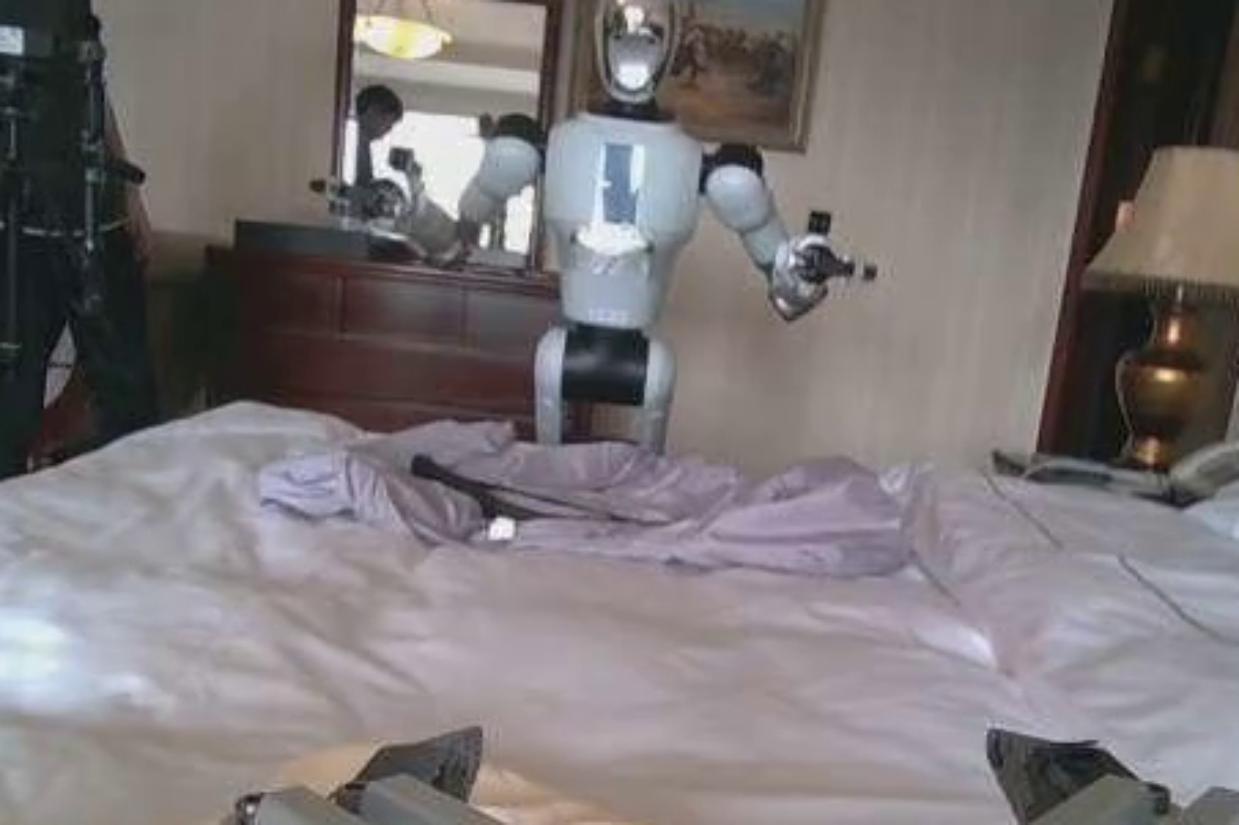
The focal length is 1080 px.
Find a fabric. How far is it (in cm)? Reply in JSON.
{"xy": [604, 497], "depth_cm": 137.2}
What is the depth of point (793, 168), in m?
3.646
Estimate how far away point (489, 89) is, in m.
3.505
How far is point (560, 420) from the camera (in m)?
2.215
